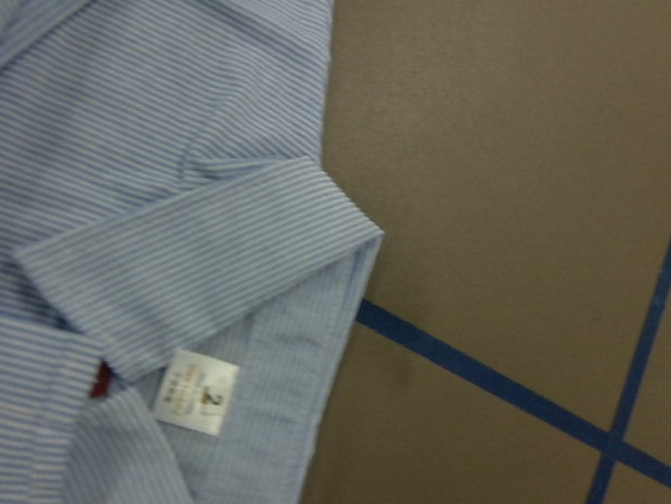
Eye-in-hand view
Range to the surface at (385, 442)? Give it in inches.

The surface at (385, 442) is at a depth of 8.1 in.

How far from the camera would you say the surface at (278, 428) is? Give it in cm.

In this image, the depth of the surface at (278, 428) is roughly 18.9 cm.

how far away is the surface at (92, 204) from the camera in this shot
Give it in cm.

The camera sees the surface at (92, 204) at a depth of 17.4 cm.

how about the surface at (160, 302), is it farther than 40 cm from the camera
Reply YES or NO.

NO

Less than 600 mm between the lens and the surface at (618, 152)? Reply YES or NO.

YES

